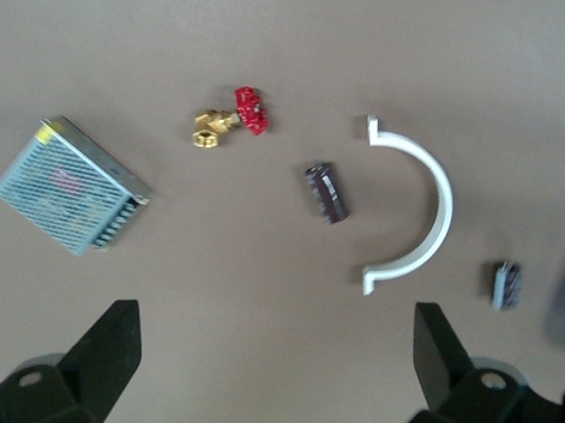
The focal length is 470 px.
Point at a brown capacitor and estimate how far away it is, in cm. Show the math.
Pixel: (328, 193)
Opposite edges: (316, 165), (339, 221)
Size in pixels = sqrt((339 - 316)**2 + (221 - 165)**2) = 61 px
Real size ~ 6.7 cm
Distance = focal length * real size / size in pixels = 470 * 6.7 / 61 = 51.6 cm
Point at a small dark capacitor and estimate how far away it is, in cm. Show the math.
Pixel: (504, 285)
Opposite edges: (504, 309), (509, 261)
Size in pixels = sqrt((509 - 504)**2 + (309 - 261)**2) = 48 px
Real size ~ 5.5 cm
Distance = focal length * real size / size in pixels = 470 * 5.5 / 48 = 53.9 cm
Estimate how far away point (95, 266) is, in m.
0.543
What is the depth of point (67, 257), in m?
0.541
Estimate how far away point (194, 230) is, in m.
0.532
